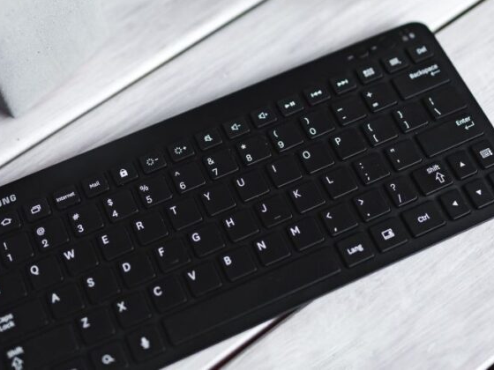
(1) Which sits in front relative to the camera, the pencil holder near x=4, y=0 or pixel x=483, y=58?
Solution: That would be the pencil holder near x=4, y=0.
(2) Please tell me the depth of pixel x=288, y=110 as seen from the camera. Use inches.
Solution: About 24.4 inches.
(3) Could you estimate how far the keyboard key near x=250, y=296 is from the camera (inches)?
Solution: The camera is 22.7 inches from the keyboard key near x=250, y=296.
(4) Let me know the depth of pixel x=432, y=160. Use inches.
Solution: It's about 23.9 inches away.
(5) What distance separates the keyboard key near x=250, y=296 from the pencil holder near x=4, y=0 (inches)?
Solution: It comes to 6.9 inches.
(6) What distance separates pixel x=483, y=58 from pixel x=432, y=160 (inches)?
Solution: The distance is about 2.8 inches.
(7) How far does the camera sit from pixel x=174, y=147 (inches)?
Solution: It's roughly 24.1 inches from the lens.
